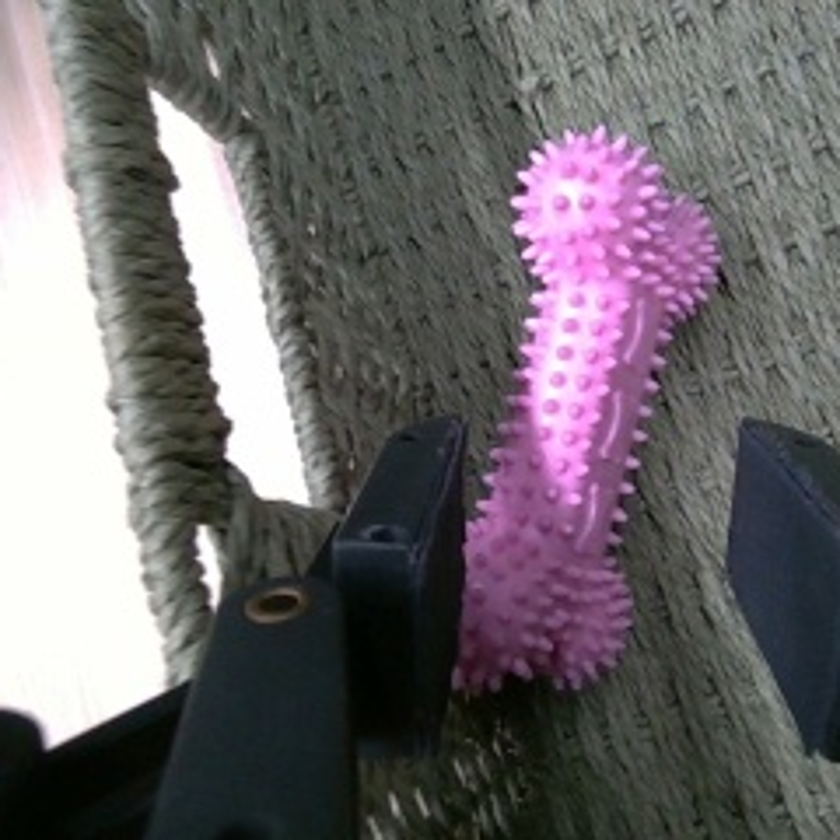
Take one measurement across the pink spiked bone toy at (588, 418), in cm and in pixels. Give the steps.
Real size ≈ 11.5 cm
Edge pixels: (550, 678), (629, 145)
Size in the image = √((629 - 550)² + (678 - 145)²) = 539 px
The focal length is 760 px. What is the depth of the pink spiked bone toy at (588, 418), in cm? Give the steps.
Depth = focal length × real size / size in the image = 760 × 11.5 / 539 = 16.2 cm
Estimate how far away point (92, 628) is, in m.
0.237
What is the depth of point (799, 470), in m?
0.083
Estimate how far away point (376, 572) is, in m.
0.071
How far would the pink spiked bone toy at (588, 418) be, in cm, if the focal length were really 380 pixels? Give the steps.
Depth = focal length × real size / size in the image = 380 × 11.5 / 539 = 8.1 cm
